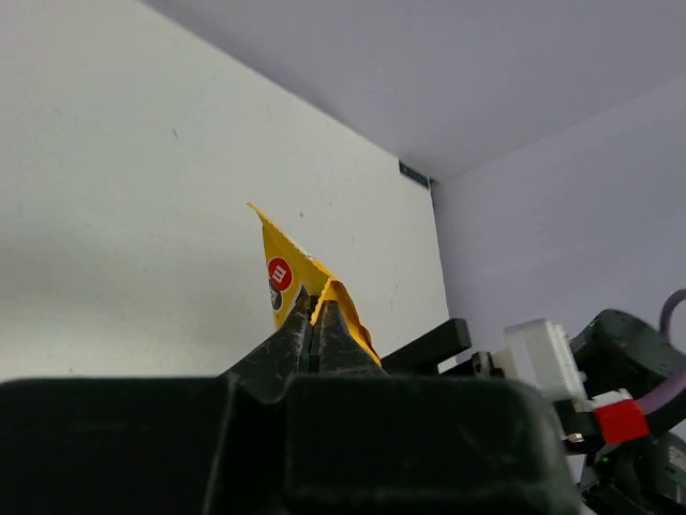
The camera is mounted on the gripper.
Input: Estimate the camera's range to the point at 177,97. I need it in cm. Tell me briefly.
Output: About 52.3 cm.
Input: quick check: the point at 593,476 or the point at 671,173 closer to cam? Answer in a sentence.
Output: I'd say the point at 593,476.
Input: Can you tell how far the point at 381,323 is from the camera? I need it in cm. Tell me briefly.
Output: 69.1 cm.
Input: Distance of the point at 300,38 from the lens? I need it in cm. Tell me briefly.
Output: 60.0 cm, roughly.
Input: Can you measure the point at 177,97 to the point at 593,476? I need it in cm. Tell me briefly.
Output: About 56.7 cm, straight-line.
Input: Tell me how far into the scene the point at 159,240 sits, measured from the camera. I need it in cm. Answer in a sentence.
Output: It's about 45.6 cm away.
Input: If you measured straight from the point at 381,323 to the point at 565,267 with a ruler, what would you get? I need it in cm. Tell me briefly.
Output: Close to 36.8 cm.
